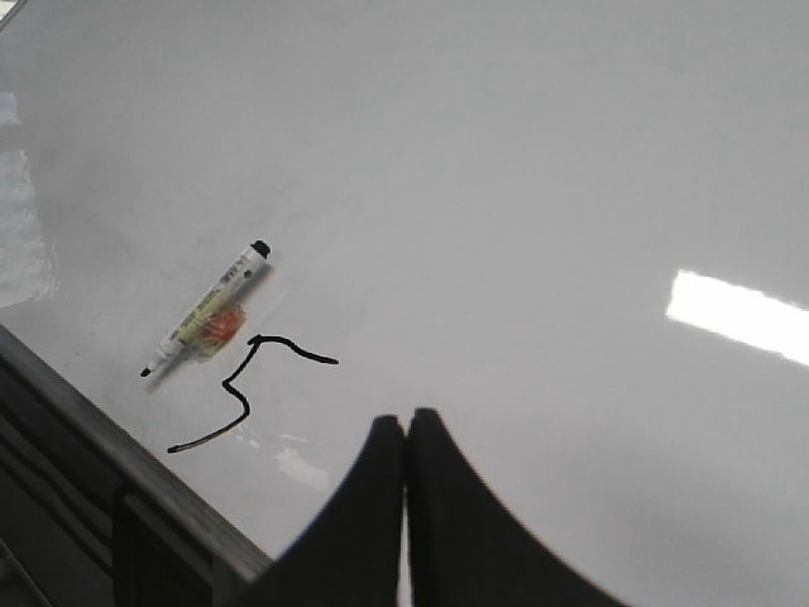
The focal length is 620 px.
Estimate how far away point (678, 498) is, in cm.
32.3
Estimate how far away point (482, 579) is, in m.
0.065
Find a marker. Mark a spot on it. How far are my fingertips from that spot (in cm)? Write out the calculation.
Where the fingertips would meet: at (413, 458), depth ≈ 11.7 cm
Marker: at (250, 262), depth ≈ 47.2 cm
Ahead = object depth - fingertip depth = 47.2 - 11.7 = 35.5 cm
Right of the fingertips ≈ -12.2 cm
Down from the fingertips ≈ -5.3 cm
Total distance = √(ahead² + right² + down²) = √(35.5² + (-12.2)² + (-5.3)²) = 37.9 cm
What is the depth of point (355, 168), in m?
0.496
